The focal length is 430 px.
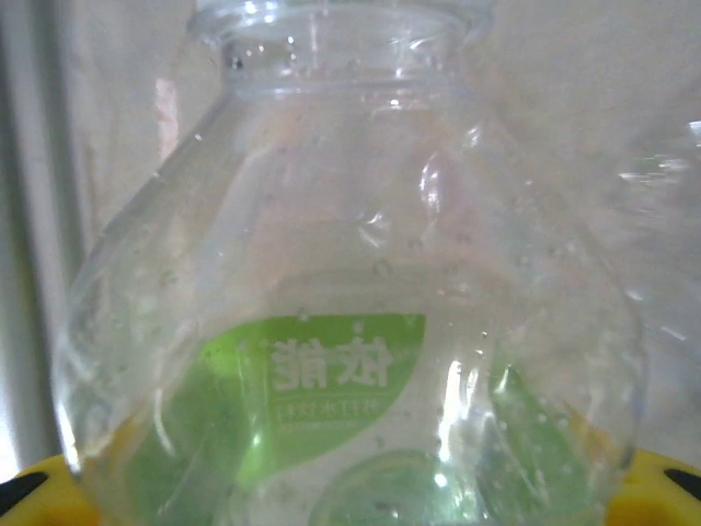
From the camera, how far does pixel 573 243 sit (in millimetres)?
130

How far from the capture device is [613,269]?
13.1cm

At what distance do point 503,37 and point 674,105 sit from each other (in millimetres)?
54

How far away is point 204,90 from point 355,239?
59 mm

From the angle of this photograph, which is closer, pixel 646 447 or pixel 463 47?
pixel 463 47

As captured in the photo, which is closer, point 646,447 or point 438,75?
point 438,75

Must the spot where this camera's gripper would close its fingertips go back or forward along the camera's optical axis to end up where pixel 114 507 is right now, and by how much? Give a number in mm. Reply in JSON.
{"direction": "back", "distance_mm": 36}

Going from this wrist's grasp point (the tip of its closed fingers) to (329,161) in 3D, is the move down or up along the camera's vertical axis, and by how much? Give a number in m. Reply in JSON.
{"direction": "up", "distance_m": 0.065}

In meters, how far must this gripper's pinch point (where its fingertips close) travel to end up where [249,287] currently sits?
0.052

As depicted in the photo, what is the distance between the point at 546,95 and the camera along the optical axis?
0.119 meters

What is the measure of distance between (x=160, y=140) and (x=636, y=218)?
0.463ft

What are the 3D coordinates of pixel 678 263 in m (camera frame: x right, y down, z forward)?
(0.103, 0.000, 0.132)

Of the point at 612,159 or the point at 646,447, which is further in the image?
the point at 646,447

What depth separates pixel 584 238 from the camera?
130 millimetres

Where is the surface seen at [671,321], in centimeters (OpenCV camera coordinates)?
(10.5, 1.8, 13.7)

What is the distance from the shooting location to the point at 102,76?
11.6cm

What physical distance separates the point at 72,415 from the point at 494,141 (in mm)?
151

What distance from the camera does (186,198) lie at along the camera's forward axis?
0.128 m

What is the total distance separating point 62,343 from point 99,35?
9.0 cm

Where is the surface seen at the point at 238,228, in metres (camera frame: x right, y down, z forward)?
(-0.032, -0.011, 0.128)

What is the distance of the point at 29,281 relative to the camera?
0.128 meters

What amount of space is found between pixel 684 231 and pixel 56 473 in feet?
0.540

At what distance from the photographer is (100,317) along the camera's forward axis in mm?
130

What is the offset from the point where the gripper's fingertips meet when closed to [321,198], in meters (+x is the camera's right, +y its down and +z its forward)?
(-0.009, -0.054, 0.034)

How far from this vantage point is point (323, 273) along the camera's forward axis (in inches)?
4.93
